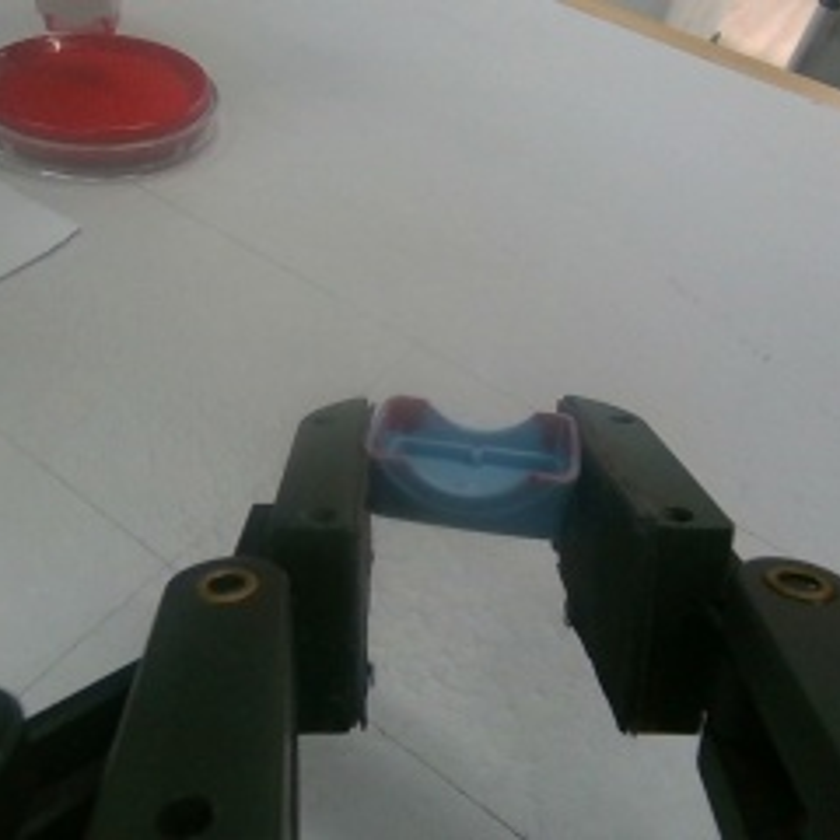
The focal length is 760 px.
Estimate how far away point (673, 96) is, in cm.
35.4
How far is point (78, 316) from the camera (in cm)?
19.8
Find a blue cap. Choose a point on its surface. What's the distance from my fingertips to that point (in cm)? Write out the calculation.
Where the fingertips would meet: pixel (457, 463), depth ~ 11.2 cm
Blue cap: pixel (470, 470), depth ~ 7.9 cm
Forward = object depth - fingertip depth = 7.9 - 11.2 = -3.3 cm
Right of the fingertips ~ -0.1 cm
Down from the fingertips ~ -0.1 cm
Straight-line distance = sqrt(forward**2 + right**2 + down**2) = sqrt((-3.3)**2 + (-0.1)**2 + (-0.1)**2) = 3.3 cm
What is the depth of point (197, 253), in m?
0.22
